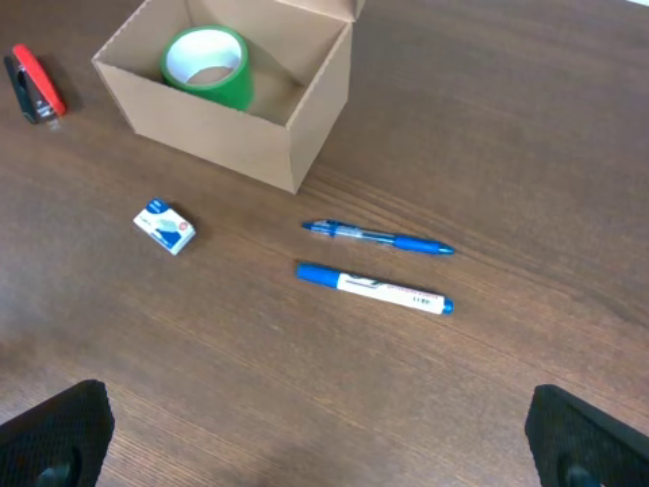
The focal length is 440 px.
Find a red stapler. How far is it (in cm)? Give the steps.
Pixel: (31, 81)
Endpoints: (16, 92), (48, 75)
Apparent size = √((48 − 16)² + (92 − 75)²) = 36 px
True size ≈ 4.0 cm
Depth = focal length × true size ÷ apparent size = 440 × 4.0 ÷ 36 = 48.9 cm
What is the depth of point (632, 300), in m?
0.389
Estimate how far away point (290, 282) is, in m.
0.401
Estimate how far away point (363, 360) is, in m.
0.372
